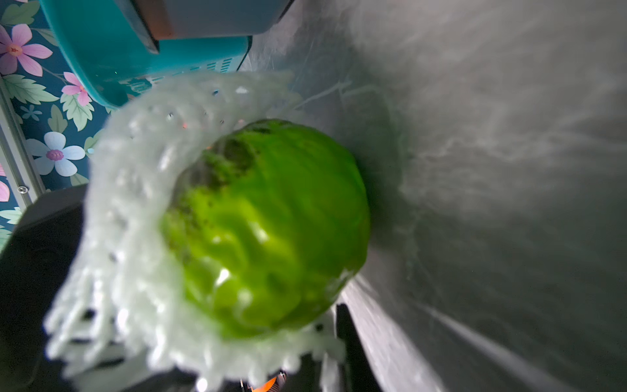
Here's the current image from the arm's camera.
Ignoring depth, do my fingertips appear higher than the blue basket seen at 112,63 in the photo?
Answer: No.
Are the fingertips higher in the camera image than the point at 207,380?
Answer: Yes.
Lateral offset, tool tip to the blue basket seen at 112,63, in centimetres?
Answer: Roughly 12.8 cm left for the blue basket seen at 112,63.
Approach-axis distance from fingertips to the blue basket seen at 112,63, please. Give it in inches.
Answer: Around 3.4 in forward.
